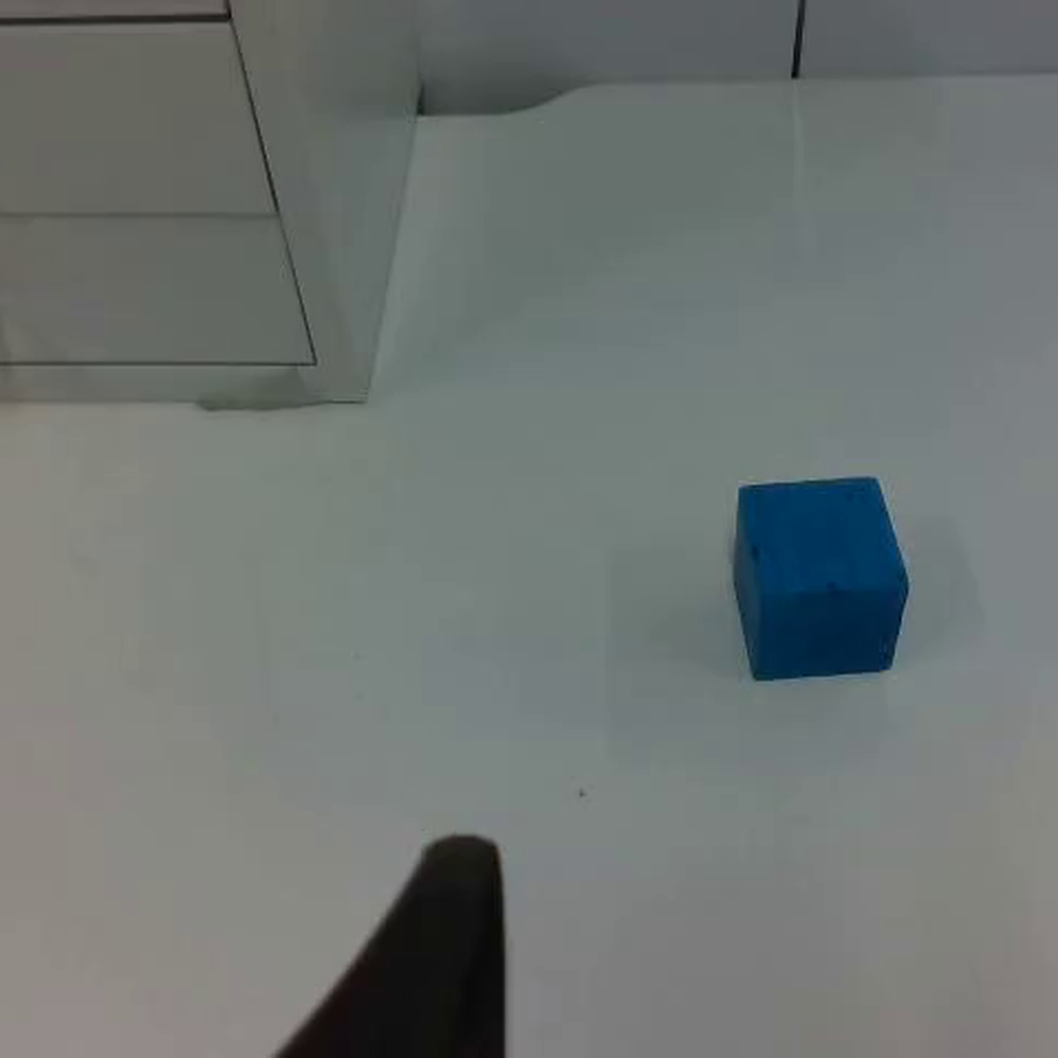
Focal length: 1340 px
**Question:** Let me know the depth of the single blue block. [inches] No need to be exact.
**Answer:** 17 in

**Question:** Would the single blue block go between two walls 2 in apart? Answer yes or no.
**Answer:** no

